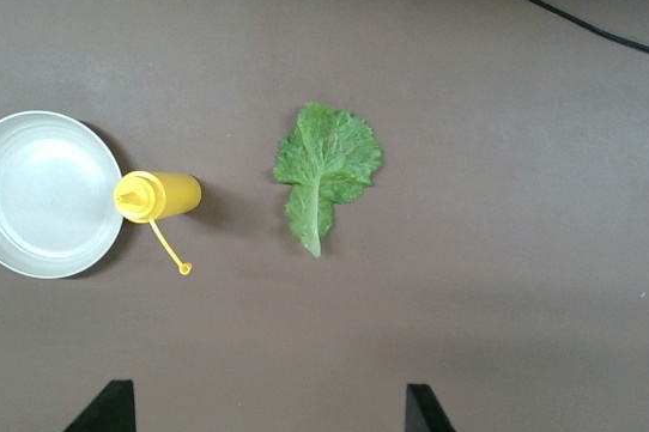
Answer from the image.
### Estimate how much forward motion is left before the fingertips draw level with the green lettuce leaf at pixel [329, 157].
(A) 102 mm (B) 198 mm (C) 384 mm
C

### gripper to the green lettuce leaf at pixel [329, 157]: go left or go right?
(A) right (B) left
A

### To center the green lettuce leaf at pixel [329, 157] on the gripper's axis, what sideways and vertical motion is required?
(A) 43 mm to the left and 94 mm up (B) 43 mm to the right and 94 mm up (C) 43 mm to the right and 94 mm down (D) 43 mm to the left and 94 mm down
B

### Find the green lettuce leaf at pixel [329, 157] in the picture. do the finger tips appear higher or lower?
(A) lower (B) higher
A

